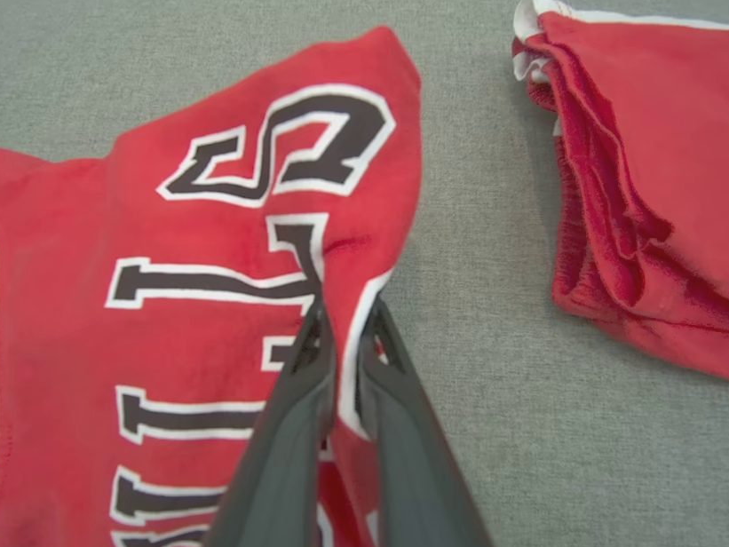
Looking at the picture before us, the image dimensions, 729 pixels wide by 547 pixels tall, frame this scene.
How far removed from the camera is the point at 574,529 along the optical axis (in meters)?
0.16

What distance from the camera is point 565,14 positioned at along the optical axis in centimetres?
19.1

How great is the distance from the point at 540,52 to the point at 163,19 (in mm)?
206

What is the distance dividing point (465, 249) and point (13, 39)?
28.9 centimetres

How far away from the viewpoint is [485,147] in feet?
0.69

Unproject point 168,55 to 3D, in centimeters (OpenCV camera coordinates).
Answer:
(-10.9, -12.1, 23.1)

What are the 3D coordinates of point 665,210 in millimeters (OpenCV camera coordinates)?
(91, -19, 137)

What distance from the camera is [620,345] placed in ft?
0.59

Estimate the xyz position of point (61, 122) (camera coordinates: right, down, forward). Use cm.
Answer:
(-15.9, -8.0, 21.3)

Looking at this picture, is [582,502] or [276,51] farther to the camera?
[276,51]

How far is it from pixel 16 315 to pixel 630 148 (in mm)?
229

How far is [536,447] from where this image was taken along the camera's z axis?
16.8cm

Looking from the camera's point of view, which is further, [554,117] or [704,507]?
[554,117]

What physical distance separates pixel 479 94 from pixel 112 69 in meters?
0.20

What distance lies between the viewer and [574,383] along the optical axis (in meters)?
0.18

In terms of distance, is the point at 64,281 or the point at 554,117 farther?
the point at 554,117

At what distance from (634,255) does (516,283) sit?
0.161 ft

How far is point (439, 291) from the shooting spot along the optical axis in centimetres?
18.5

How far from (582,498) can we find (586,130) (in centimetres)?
13.4

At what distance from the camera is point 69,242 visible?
166 mm

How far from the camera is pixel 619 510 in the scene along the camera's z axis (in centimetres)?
16.3
